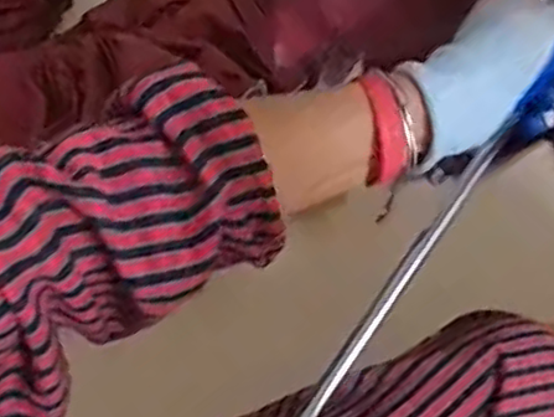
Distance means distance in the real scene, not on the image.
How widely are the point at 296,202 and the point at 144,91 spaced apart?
0.100 meters

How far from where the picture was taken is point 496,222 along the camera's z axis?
3.867ft

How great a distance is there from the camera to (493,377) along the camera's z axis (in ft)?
1.723

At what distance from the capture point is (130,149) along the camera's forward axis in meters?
0.346

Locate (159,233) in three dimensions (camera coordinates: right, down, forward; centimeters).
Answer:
(-5.2, 1.1, 34.5)

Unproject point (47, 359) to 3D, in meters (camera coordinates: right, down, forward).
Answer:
(-0.095, 0.062, 0.322)

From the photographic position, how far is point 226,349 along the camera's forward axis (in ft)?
2.412

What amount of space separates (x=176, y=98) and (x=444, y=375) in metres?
0.285

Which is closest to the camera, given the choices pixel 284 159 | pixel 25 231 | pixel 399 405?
pixel 25 231

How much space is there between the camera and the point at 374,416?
1.718 feet

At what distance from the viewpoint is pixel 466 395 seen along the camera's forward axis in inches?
20.58

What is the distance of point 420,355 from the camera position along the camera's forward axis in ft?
1.803

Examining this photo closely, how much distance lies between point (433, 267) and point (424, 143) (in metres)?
0.843

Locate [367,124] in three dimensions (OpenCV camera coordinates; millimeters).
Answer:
(45, -41, 395)

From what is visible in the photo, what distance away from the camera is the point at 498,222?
1178 mm

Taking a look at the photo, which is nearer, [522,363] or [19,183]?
[19,183]

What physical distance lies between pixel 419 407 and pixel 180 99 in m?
0.280

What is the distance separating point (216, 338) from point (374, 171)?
37.5 cm

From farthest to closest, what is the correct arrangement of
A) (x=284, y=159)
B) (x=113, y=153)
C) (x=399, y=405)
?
(x=399, y=405) > (x=284, y=159) > (x=113, y=153)

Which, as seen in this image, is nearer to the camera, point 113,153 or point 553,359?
point 113,153

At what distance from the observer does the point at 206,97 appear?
35.8 cm

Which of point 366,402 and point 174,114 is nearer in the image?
point 174,114

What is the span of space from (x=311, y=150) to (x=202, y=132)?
0.066 meters
